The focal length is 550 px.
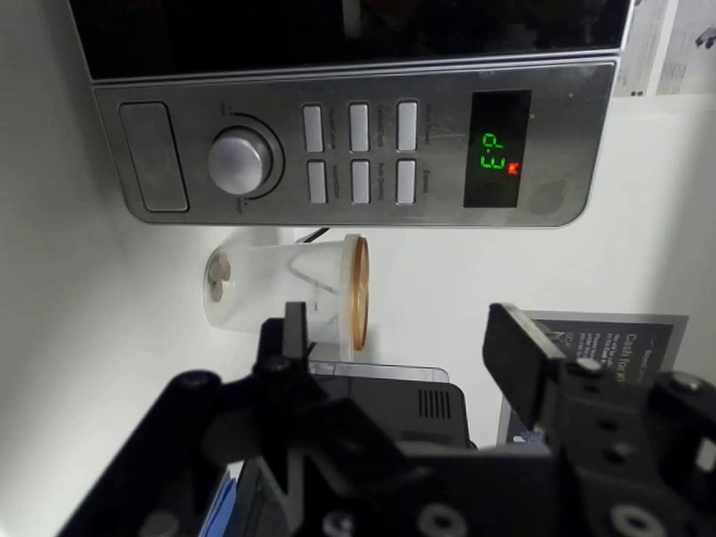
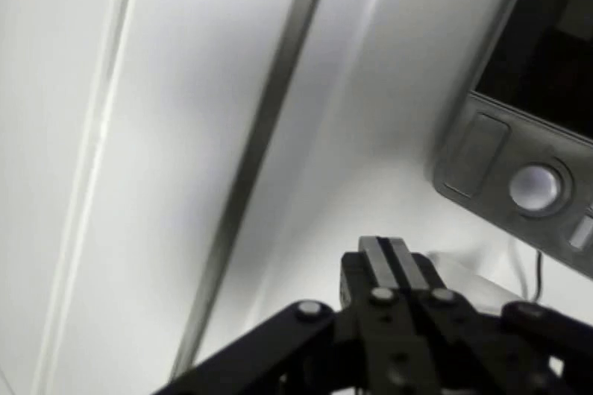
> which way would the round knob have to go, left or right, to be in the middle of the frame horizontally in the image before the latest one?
right
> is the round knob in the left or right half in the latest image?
right
